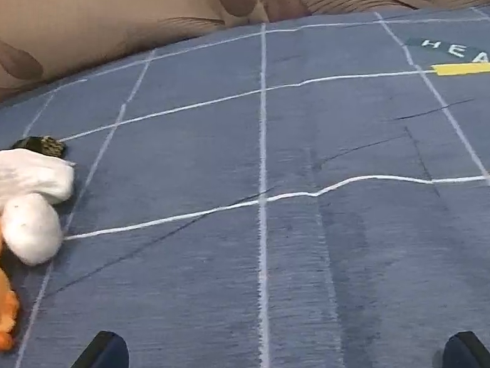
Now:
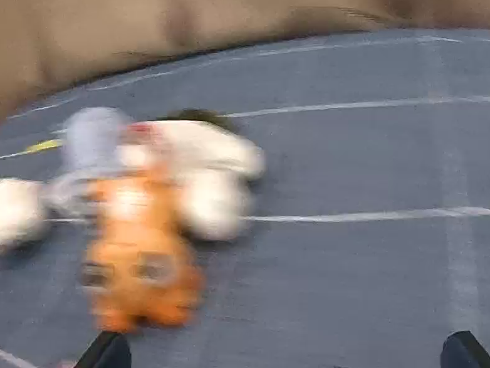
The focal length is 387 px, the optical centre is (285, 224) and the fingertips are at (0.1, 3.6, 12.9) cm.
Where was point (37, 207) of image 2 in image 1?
out of view
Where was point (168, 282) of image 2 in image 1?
out of view
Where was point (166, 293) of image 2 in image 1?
out of view
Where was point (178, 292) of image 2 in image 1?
out of view
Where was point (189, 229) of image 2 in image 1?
[5, 255]
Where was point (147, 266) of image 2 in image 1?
out of view
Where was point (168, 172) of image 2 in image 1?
out of view
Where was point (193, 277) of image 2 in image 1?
[12, 302]
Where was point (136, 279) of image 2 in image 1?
out of view
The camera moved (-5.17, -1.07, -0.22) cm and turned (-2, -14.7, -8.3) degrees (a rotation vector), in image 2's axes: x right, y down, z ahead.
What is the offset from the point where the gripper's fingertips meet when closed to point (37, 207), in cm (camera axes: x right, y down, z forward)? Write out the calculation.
Match in image 1: out of view, so can't triangulate
Depth ≈ 25.9 cm
Right of the camera ≈ -19.5 cm
Down from the camera ≈ -1.3 cm
From the fingertips = (right, down, depth) − fingertips = (-19.5, -1.3, 25.9) − (0.1, 3.6, 12.9) = (-19.6, -4.9, 13.0) cm
Is that point where the fingertips would close? no
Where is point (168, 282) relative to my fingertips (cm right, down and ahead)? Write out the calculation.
Match in image 1: out of view, so can't triangulate
Depth ≈ 17.8 cm
Right of the camera ≈ -5.6 cm
Down from the camera ≈ 2.8 cm
From the fingertips = (right, down, depth) − fingertips = (-5.6, 2.8, 17.8) − (0.1, 3.6, 12.9) = (-5.7, -0.8, 4.9) cm
Is that point where the fingertips would close? no
